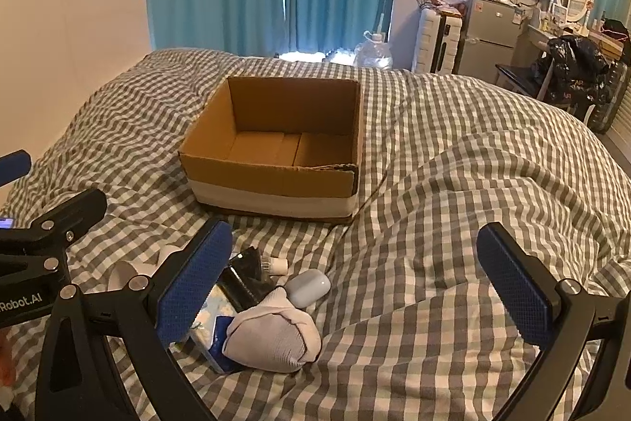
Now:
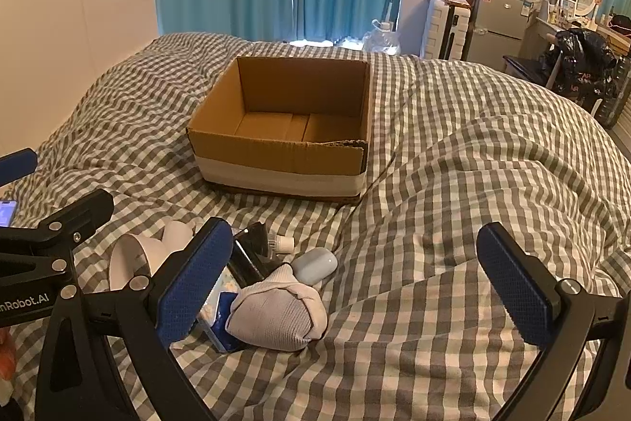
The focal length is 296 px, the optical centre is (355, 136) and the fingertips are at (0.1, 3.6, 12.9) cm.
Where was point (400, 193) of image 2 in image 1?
[392, 214]
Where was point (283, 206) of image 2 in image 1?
[276, 228]
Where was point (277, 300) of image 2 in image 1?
[272, 325]
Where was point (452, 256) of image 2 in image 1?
[442, 279]
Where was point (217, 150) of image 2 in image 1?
[209, 174]
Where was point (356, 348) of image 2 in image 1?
[348, 371]
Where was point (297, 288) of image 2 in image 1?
[290, 313]
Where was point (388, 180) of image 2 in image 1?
[379, 200]
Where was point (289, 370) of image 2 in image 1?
[285, 390]
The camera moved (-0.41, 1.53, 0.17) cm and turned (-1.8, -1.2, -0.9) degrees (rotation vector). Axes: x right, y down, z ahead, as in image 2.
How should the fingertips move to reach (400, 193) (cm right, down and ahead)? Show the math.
Same point in image 1: (392, 214)
Lens distortion: too large to triangulate
Depth by eye ≈ 35.8 cm
Right of the camera ≈ 5.6 cm
Down from the camera ≈ 7.1 cm
Offset = (right, down, depth) - fingertips = (5.6, 7.1, 35.8) - (0.1, 3.6, 12.9) = (5.5, 3.5, 22.9) cm
If I closed now, would that point be between the fingertips? no
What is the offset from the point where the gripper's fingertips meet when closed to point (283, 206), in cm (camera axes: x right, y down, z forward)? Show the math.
Same point in image 1: (276, 228)
Lens distortion: too large to triangulate
Depth by eye ≈ 36.5 cm
Right of the camera ≈ -9.3 cm
Down from the camera ≈ 9.1 cm
Offset = (right, down, depth) - fingertips = (-9.3, 9.1, 36.5) - (0.1, 3.6, 12.9) = (-9.4, 5.5, 23.6) cm
If I closed now, would that point be between the fingertips? no
